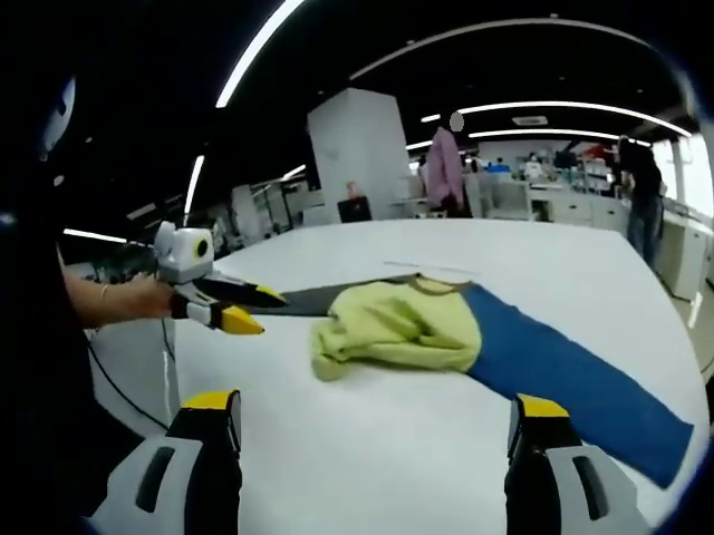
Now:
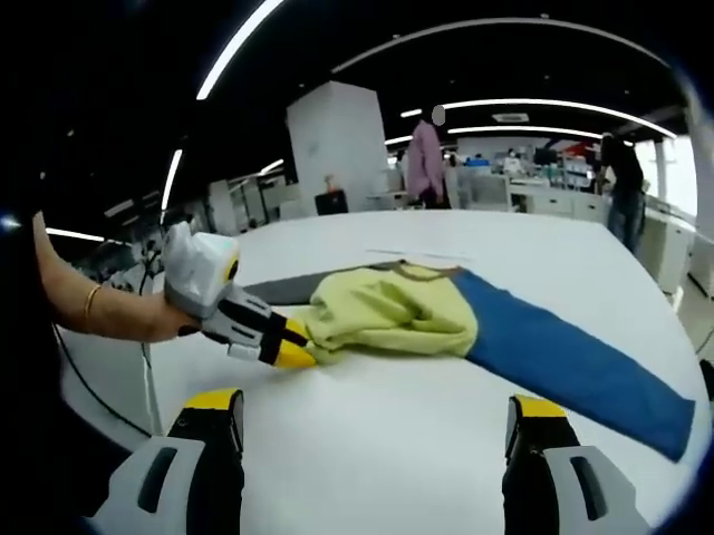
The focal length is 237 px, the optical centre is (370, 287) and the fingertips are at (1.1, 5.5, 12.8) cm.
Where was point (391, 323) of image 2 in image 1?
[399, 338]
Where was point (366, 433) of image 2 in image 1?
[367, 438]
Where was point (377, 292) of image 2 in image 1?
[389, 308]
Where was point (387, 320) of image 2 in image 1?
[396, 335]
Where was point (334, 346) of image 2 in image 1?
[344, 357]
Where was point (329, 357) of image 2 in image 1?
[340, 367]
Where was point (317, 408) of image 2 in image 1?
[325, 416]
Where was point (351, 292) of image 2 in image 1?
[365, 307]
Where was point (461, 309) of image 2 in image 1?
[467, 325]
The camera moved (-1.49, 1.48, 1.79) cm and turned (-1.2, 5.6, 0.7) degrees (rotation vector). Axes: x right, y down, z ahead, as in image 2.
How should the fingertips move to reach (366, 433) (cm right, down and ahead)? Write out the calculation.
In image 1: (367, 438)
Lens distortion: significant, but it mostly cancels in the depth
Without the rotation = (367, 438) rotated by (1.2, -5.6, -0.7) degrees = (346, 432)
Parallax in x = 346 - 366 = -20 px
Pixels from centre = 346 - 370 = -24 px
Depth = (focal length * move right - pixels from centre * move ahead) / parallax = (237 * (-1.49) - (-24) * 1.79) / (-20) = (-353.13 - (-42.96)) / (-20) = -310.17 / (-20) = 15.5 cm
Right of the camera ≈ -0.3 cm
Down from the camera ≈ 11.0 cm
From the fingertips = (right, down, depth) - fingertips = (-0.3, 11.0, 15.5) - (1.1, 5.5, 12.8) = (-1.4, 5.5, 2.7) cm
Would the fingertips close on that exact spot? no
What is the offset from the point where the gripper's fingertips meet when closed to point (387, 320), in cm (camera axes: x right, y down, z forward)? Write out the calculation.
In image 1: (396, 335)
Lens distortion: small
Without the rotation = (396, 335) rotated by (1.2, -5.6, -0.7) degrees = (373, 329)
Parallax in x = 373 - 387 = -14 px
Pixels from centre = 373 - 370 = 3 px
Depth = (focal length * move right - pixels from centre * move ahead) / parallax = (237 * (-1.49) - 3 * 1.79) / (-14) = (-353.13 - 5.37) / (-14) = -358.5 / (-14) = 25.6 cm
Right of the camera = (x - centre x) * depth / focal length = (387 - 370) * 25.6 / 237 = 1.8 cm
Down from the camera = (y - centre y) * depth / focal length = (320 - 287) * 25.6 / 237 = 3.6 cm
From the fingertips = (right, down, depth) - fingertips = (1.8, 3.6, 25.6) - (1.1, 5.5, 12.8) = (0.7, -1.9, 12.8) cm
Would the fingertips close on that exact spot? no
